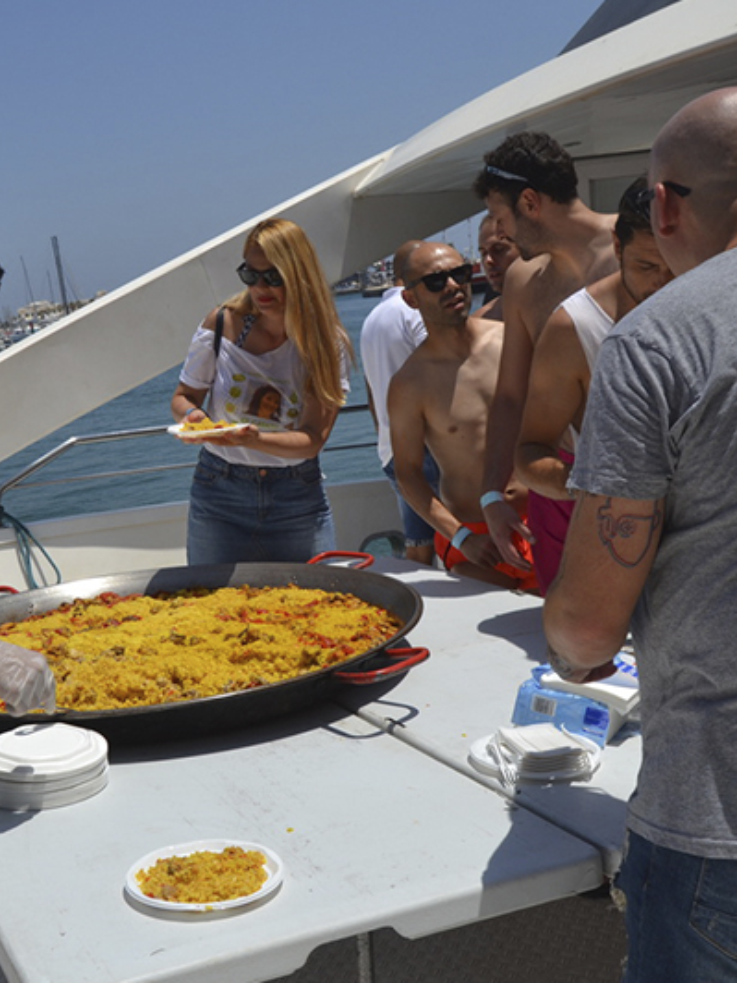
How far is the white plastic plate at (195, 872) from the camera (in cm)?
166.2
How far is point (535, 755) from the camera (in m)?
1.94
